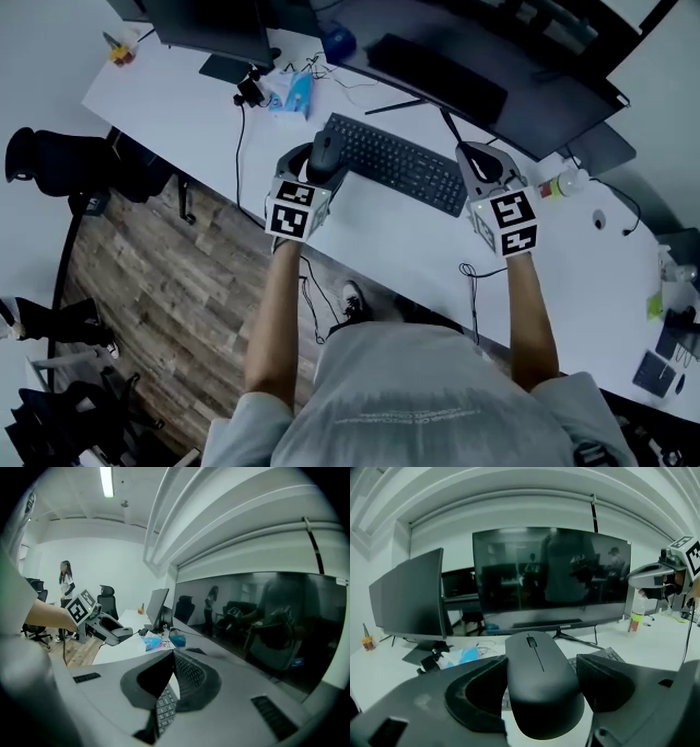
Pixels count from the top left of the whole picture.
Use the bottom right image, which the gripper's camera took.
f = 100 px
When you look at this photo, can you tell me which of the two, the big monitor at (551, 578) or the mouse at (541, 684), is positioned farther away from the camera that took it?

the big monitor

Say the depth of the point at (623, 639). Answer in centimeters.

36.7 centimeters

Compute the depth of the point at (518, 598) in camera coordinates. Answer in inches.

13.6 inches

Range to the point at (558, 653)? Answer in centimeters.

9.2 centimeters

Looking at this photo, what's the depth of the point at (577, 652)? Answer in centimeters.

36.3 centimeters

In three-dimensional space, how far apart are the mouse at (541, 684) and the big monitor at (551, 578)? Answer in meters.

0.307 meters

